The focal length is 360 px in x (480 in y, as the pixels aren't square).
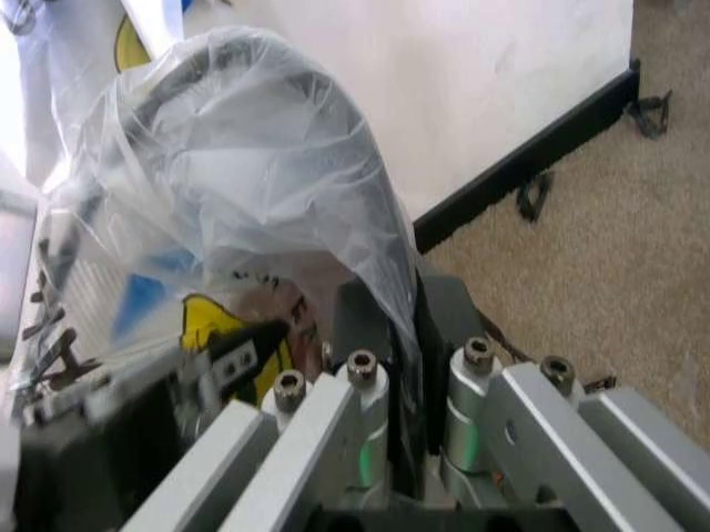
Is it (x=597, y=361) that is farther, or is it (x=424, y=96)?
(x=424, y=96)

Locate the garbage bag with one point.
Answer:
(254, 144)

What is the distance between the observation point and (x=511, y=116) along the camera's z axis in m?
0.493

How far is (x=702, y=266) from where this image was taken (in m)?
0.384

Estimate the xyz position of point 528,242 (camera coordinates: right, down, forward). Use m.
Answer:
(0.245, -0.029, 0.492)

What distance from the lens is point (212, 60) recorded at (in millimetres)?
144

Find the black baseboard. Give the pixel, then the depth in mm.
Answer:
[521,155], 521 mm

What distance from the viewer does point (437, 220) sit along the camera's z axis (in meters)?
0.539

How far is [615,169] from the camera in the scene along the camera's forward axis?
19.24 inches

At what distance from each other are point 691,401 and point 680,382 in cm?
1.5

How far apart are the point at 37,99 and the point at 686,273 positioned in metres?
0.645

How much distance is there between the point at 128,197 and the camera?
0.154 meters

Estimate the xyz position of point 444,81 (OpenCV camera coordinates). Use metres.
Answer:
(0.116, -0.177, 0.446)

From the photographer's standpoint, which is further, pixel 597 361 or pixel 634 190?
pixel 634 190

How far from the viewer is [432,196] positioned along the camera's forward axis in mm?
524

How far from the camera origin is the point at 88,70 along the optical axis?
1.009 feet

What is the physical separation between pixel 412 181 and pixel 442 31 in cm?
14.6

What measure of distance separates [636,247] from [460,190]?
219 mm

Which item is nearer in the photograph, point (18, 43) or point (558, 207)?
point (18, 43)
